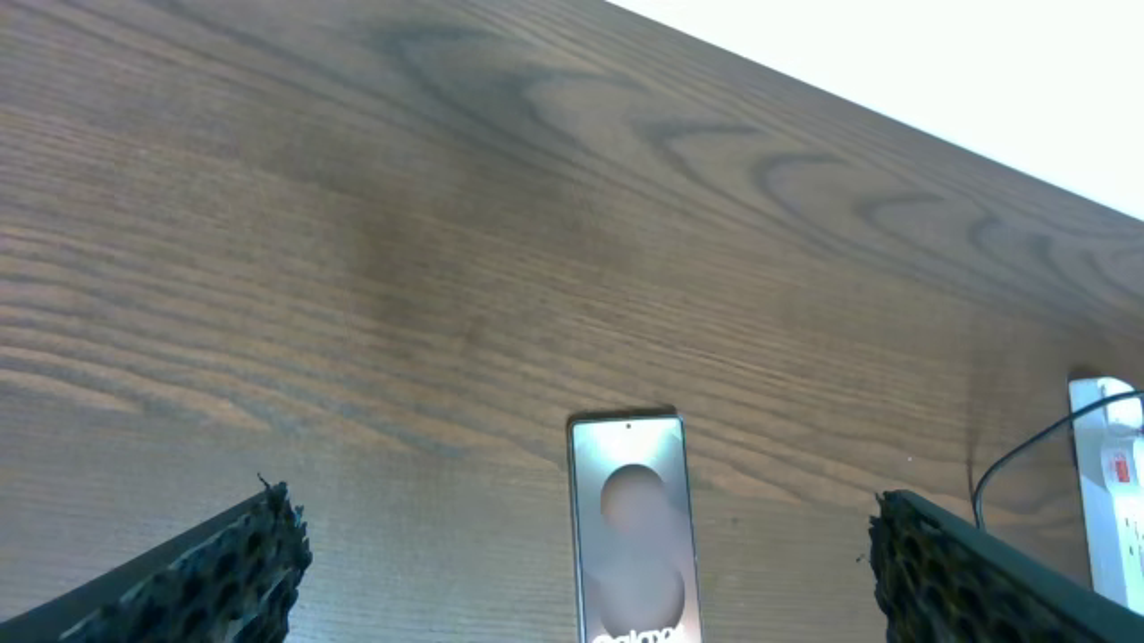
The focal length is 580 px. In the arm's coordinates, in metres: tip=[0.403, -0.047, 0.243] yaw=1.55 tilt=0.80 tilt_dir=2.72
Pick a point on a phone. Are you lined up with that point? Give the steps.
Phone: pixel (633, 534)
Where the gripper would land if lowered vertically: (407, 491)
Gap right in the image ≈ 0.134 m
Gap up in the image ≈ -0.025 m
Image right, in the arm's axes = (cos(yaw), sin(yaw)) = (cos(1.55), sin(1.55)) = (0.021, 1.000)
Image up, in the arm's axes = (-sin(yaw), cos(yaw)) = (-1.000, 0.021)
Move = gap right × image right + gap up × image up = 0.134 × (0.021, 1.000) + (-0.025) × (-1.000, 0.021) = (0.028, 0.133) m
New position = tip + move = (0.403, -0.047) + (0.028, 0.133) = (0.431, 0.086) m
Length of the move = √(0.028² + 0.133²) = 0.136 m
Lined up (within 0.02 m)? 0.136 ≥ 0.02, so no
